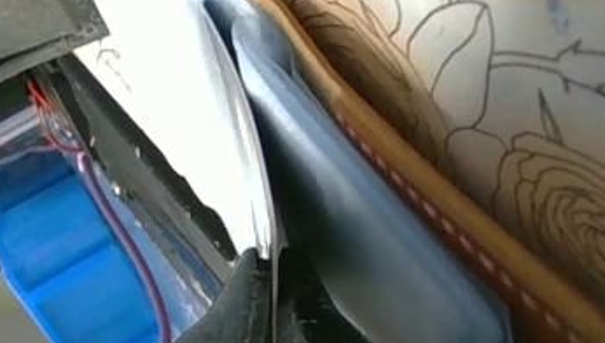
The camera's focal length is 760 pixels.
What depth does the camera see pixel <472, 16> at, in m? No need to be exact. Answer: Roughly 0.08 m.
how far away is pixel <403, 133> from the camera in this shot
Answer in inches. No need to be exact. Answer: Somewhere near 4 in.
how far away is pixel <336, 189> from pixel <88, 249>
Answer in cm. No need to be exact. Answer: About 73 cm, straight-line.
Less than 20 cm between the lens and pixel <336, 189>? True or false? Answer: true
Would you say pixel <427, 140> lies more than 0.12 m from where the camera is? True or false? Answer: false
